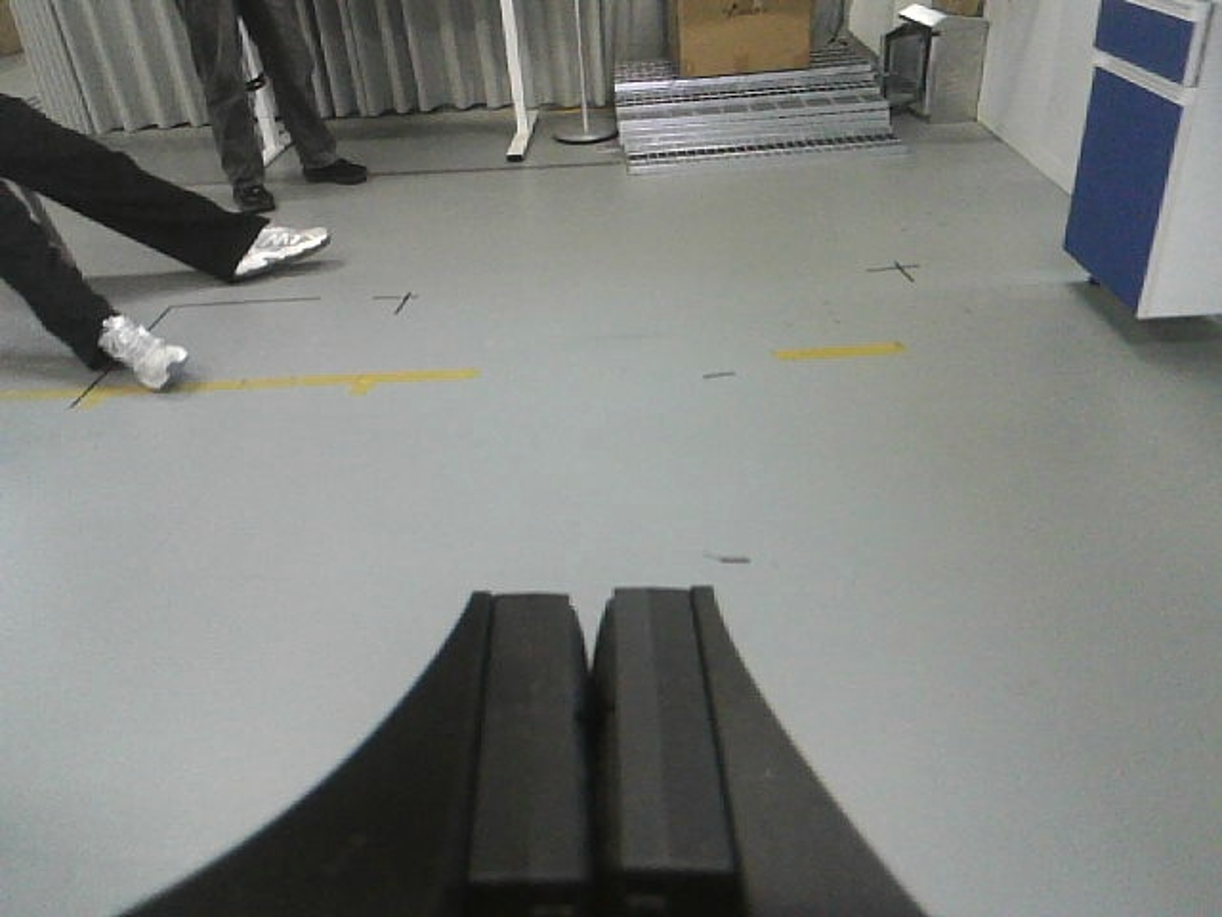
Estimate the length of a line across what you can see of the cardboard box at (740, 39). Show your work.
Actual size ≈ 48.9 cm
Endpoints: (671, 39), (808, 39)
Apparent size = 808 − 671 = 137 px
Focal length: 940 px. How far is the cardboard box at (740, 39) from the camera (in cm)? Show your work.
Distance from the camera = focal length × actual size ÷ apparent size = 940 × 48.9 ÷ 137 = 335.5 cm
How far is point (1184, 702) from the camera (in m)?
1.185
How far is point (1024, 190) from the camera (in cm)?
279.9
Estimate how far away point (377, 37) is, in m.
3.940
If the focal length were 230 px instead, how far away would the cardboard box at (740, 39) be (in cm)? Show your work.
Distance from the camera = focal length × actual size ÷ apparent size = 230 × 48.9 ÷ 137 = 82.1 cm
